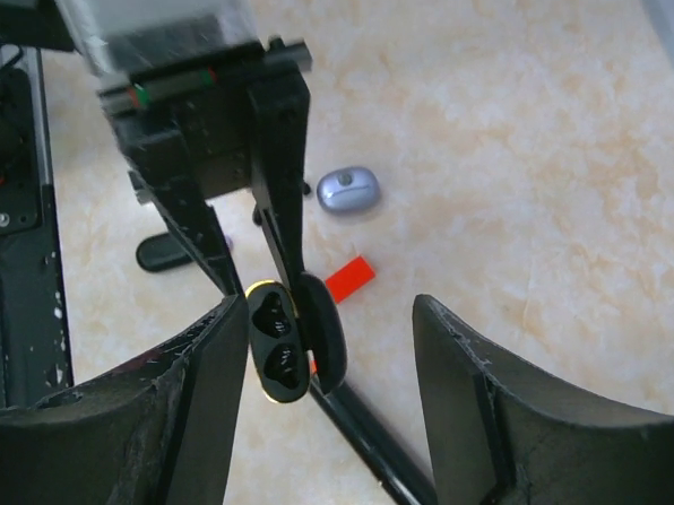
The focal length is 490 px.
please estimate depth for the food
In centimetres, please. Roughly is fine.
No food in view

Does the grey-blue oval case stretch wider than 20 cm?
No

